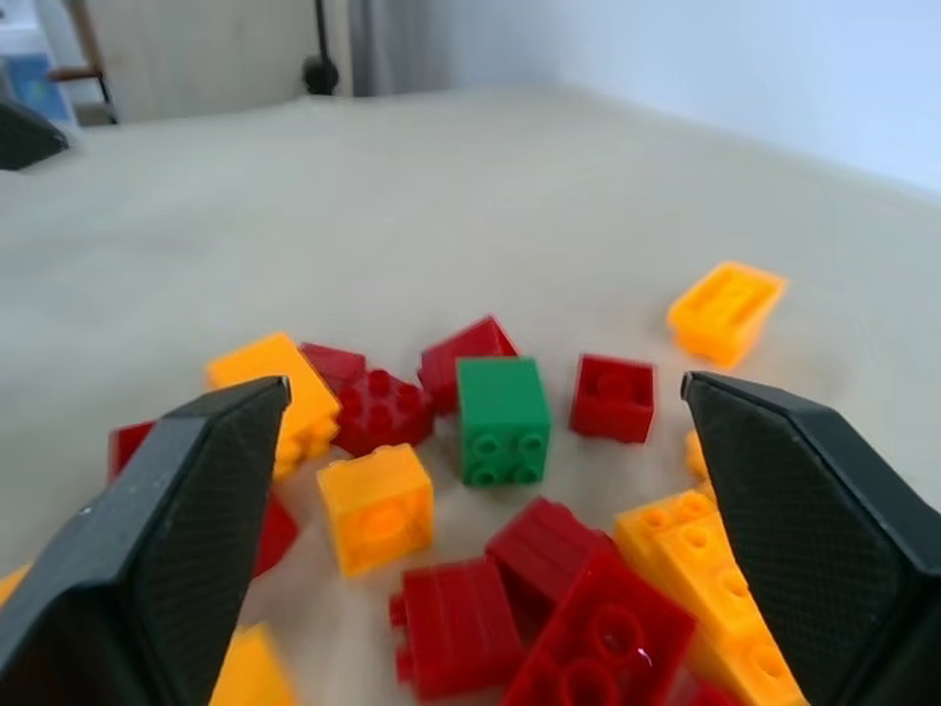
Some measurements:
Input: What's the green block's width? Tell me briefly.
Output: Probably around 3.2 centimeters.
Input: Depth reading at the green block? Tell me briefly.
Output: That's 20.4 centimeters.
